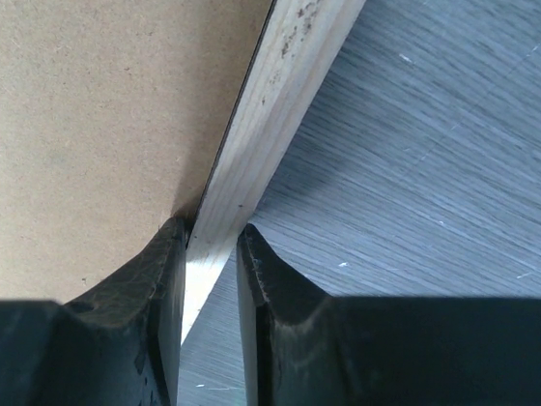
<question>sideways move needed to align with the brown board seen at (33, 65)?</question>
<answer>left 1.9 inches</answer>
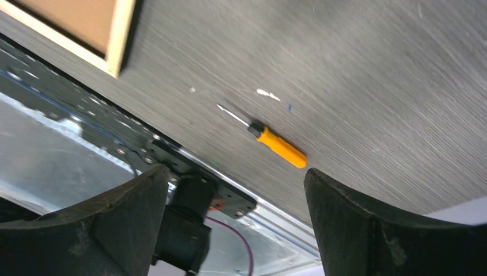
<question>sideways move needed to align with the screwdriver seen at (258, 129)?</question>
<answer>right 0.9 inches</answer>
